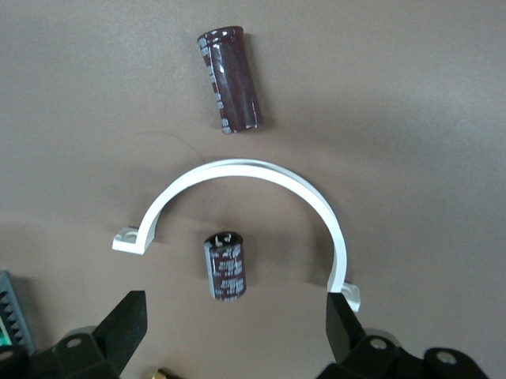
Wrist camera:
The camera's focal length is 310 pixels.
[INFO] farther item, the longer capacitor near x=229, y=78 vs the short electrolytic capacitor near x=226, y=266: the short electrolytic capacitor
